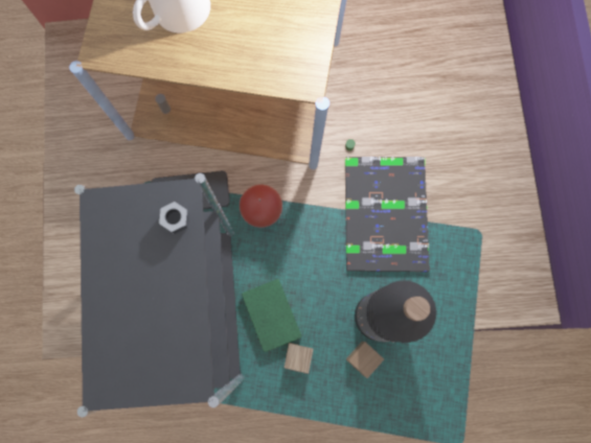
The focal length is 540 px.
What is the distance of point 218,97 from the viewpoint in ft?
3.568

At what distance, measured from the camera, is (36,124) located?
1.970 meters

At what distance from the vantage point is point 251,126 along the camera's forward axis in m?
1.075

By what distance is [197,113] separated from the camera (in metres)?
1.080

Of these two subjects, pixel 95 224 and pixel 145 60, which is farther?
pixel 145 60

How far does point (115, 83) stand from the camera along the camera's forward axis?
1.099 meters

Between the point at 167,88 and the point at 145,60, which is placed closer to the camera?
the point at 145,60

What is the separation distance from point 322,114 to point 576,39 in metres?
0.450

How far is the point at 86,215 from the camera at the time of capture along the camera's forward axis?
659mm

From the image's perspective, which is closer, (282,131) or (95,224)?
(95,224)

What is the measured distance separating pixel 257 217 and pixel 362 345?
29.1 centimetres

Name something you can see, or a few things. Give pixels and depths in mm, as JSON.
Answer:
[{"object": "block", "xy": [298, 357], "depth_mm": 949}, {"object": "cube", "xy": [364, 359], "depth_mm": 950}, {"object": "nut", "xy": [169, 210], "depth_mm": 649}, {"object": "book", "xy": [386, 214], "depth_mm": 1033}]

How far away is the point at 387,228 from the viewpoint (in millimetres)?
1027

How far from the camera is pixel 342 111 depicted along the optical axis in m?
1.091

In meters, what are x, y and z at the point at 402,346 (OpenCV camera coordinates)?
(0.193, 0.227, 0.998)

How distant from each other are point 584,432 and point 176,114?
5.295 ft

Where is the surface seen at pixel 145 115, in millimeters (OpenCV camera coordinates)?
(-303, -216, 1078)

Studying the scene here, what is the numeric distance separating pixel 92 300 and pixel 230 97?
57.9 centimetres
